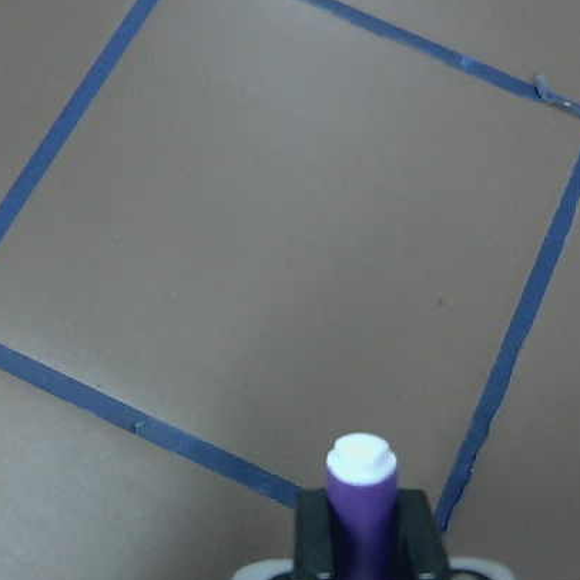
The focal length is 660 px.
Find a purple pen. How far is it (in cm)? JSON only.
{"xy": [359, 462], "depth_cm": 14.4}
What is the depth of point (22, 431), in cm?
29.1
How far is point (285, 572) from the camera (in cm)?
12.0
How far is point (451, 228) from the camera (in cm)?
32.7
